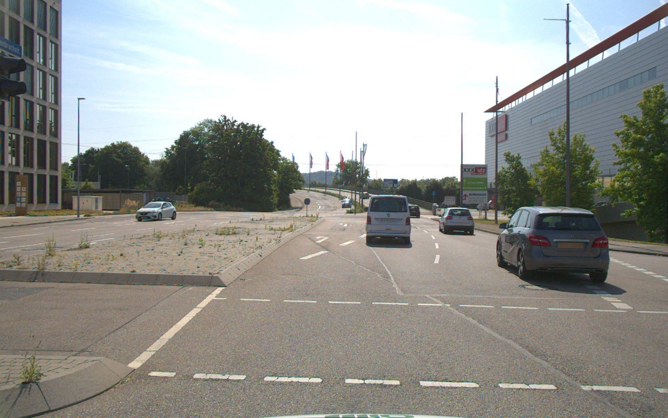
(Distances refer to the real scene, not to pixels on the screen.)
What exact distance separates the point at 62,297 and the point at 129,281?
188cm

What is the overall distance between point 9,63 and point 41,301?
3232 millimetres

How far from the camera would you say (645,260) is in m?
17.1

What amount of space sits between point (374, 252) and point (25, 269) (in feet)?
35.8

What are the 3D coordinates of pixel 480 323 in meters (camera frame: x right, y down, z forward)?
(1.87, 1.49, 7.46)

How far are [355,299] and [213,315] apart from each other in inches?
98.1

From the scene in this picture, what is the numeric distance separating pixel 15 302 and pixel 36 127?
57580 millimetres

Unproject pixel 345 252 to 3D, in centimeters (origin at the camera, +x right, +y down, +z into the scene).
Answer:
(19, 145, 1846)

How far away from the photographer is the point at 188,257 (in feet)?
44.5

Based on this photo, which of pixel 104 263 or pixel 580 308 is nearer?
pixel 580 308

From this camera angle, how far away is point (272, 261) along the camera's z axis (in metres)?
14.9

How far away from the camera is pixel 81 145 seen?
50566mm

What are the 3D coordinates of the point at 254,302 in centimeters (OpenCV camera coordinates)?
(-130, 142, 859)

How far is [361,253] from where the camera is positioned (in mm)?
18340

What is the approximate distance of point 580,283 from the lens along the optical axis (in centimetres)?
1172

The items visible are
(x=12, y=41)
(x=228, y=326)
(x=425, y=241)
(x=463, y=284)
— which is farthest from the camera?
(x=425, y=241)

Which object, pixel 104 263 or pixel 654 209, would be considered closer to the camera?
pixel 104 263

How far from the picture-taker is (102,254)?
44.9 ft

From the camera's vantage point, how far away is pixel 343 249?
1958cm

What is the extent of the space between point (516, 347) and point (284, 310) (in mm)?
3291

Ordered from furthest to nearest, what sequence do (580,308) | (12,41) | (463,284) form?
(463,284) > (580,308) > (12,41)

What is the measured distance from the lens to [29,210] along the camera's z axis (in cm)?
5138
